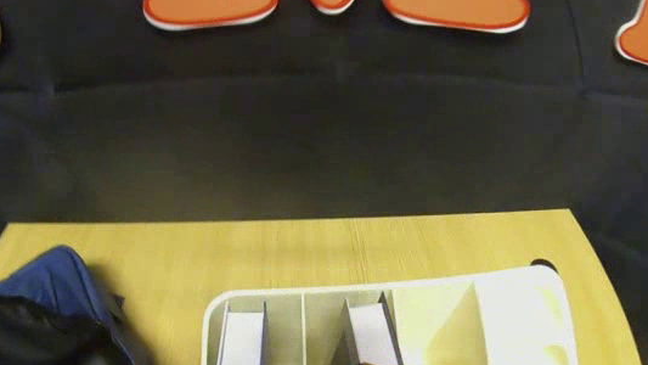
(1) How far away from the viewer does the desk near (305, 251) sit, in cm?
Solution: 59.9
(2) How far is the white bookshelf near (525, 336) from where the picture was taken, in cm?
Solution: 32.0
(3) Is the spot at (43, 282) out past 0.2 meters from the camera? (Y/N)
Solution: Y
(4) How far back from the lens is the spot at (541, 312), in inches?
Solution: 13.2
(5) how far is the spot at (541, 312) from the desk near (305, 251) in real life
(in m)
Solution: 0.369
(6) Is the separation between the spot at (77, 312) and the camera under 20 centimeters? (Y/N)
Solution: N
